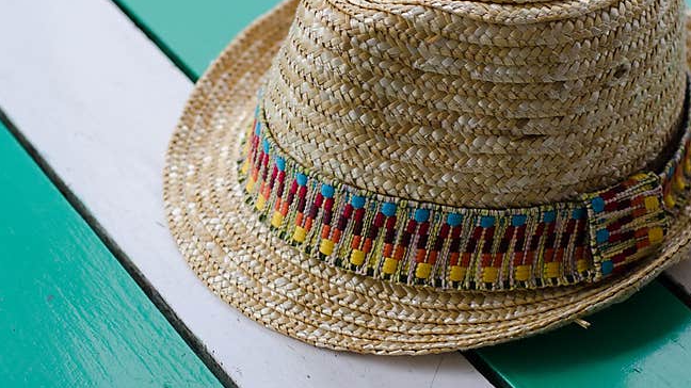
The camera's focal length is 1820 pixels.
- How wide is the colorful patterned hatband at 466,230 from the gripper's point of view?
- 36 millimetres
